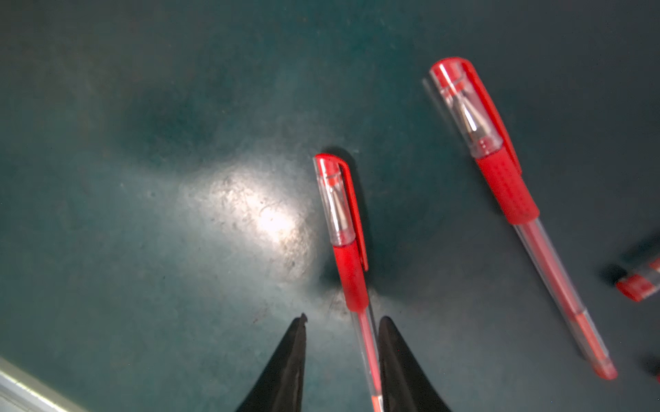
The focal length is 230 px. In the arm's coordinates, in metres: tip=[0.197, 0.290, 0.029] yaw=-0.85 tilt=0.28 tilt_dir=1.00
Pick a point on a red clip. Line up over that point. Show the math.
Red clip: at (326, 156)
Spot straight below the gripper: (341, 304)
Error right in the picture ≈ -0.006 m
Error up in the picture ≈ 0.067 m
Picture right, in the arm's axes = (cos(yaw), sin(yaw)) = (cos(-0.85), sin(-0.85)) = (0.660, -0.751)
Picture up, in the arm's axes = (-sin(yaw), cos(yaw)) = (0.751, 0.660)
Move = error right * picture right + error up * picture up = -0.006 * (0.660, -0.751) + 0.067 * (0.751, 0.660) = (0.046, 0.049) m
Goal = tip + move = (0.197, 0.290) + (0.046, 0.049) = (0.243, 0.339) m
Distance to move = sqrt(0.046^2 + 0.049^2) = 0.067 m
Lined up to begin with (within 0.02 m)? 0.067 >= 0.02, so no
